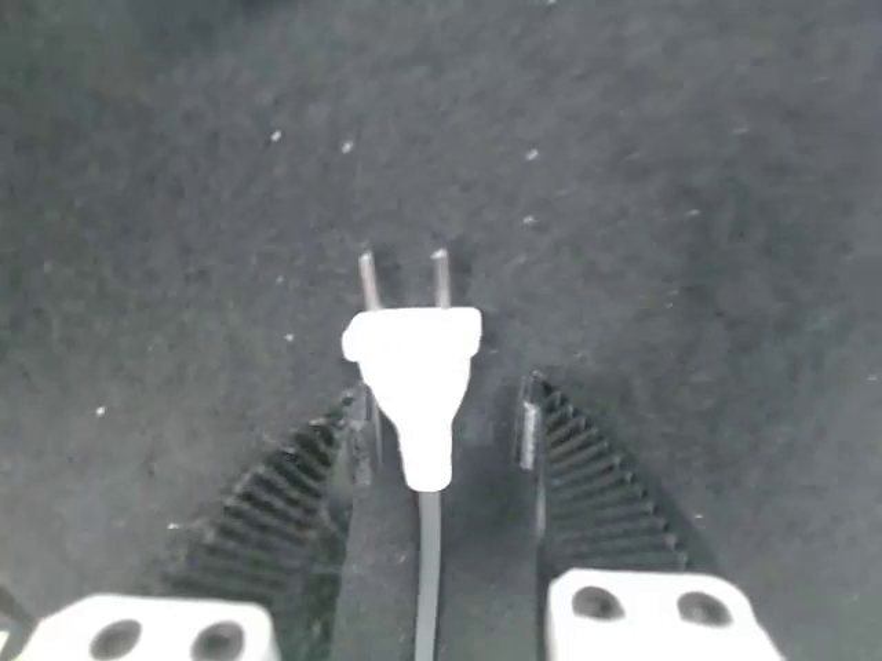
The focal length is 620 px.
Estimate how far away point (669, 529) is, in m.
0.089
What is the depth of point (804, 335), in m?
0.129
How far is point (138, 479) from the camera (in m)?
0.128
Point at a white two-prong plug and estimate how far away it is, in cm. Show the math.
Position in the image: (411, 351)
Opposite edges: (343, 352), (467, 378)
Apparent span = sqrt((467 - 343)^2 + (378 - 352)^2) = 127 px
True span: about 2.4 cm
Depth = focal length * true span / apparent span = 620 * 2.4 / 127 = 11.7 cm
